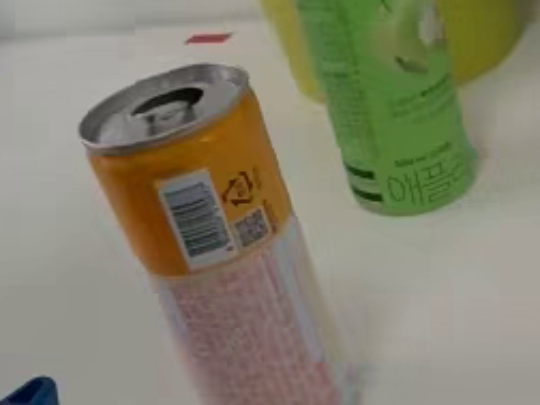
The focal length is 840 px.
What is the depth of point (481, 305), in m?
0.341
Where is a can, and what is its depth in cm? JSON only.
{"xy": [193, 178], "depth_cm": 23.1}
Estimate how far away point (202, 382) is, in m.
0.272
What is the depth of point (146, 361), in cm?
36.1
